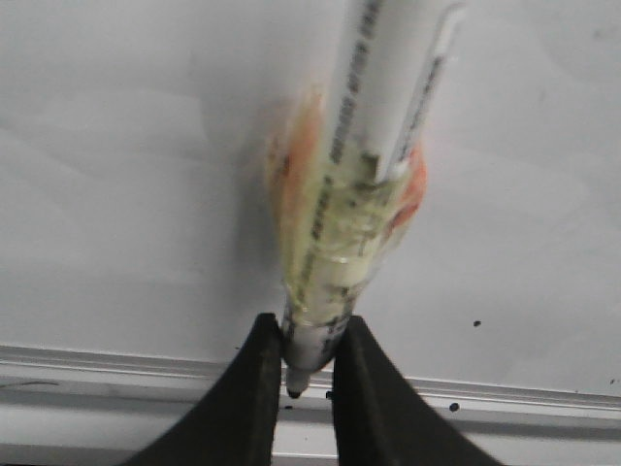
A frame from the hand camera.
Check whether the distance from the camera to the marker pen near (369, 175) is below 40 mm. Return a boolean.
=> False
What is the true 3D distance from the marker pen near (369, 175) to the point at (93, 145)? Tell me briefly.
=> About 62 mm apart.
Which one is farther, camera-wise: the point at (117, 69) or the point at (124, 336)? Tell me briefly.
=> the point at (124, 336)
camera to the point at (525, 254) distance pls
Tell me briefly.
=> I'd estimate 140 mm.
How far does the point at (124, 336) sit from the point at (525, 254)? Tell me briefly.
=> roughly 123 mm
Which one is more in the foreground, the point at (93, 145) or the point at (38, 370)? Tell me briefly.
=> The point at (93, 145) is nearer.
